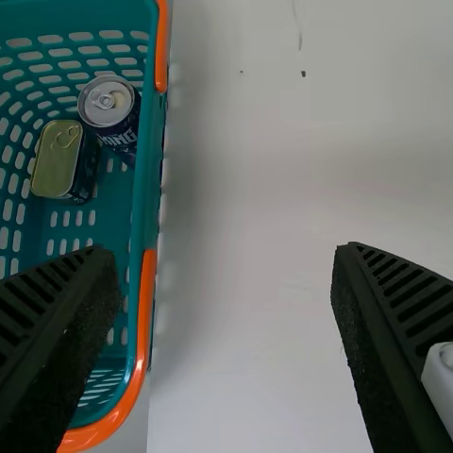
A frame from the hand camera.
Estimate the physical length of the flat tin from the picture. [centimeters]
about 10.2 cm
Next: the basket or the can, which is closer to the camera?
the basket
